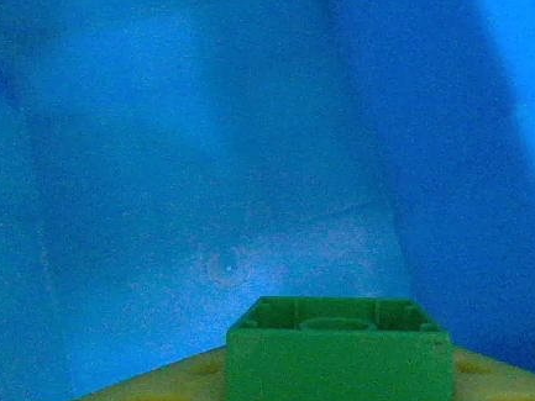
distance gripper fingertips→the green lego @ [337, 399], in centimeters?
About 2.7 cm
